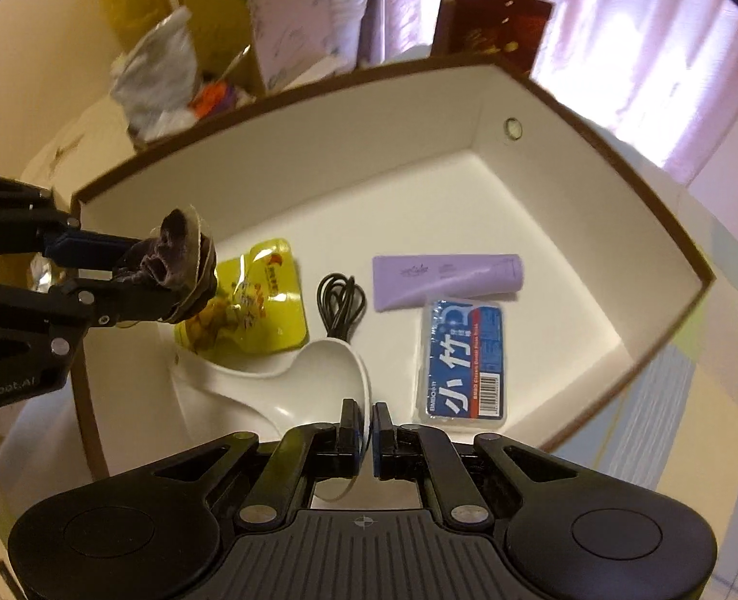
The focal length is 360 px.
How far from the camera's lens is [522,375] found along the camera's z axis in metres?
0.229

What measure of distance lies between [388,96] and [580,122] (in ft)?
0.461

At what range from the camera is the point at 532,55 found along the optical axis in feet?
0.909

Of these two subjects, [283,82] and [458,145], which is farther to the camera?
[283,82]

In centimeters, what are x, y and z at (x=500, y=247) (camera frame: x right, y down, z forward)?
(10.6, -4.3, 27.7)

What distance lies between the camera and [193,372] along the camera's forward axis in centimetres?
22.0

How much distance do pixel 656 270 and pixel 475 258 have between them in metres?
0.134

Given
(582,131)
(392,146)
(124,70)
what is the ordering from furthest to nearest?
(124,70), (392,146), (582,131)

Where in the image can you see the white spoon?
(316, 376)

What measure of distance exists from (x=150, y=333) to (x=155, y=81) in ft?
2.803

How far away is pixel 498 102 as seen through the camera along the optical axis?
0.263m

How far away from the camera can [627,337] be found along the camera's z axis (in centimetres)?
23.1

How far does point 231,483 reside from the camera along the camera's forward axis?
0.215 ft

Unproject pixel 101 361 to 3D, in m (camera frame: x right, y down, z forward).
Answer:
(-0.144, 0.031, 0.155)

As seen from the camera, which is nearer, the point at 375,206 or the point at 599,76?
the point at 375,206

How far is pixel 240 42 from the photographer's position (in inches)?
29.29

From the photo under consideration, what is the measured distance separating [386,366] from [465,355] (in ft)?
0.175

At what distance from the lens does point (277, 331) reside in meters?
0.232
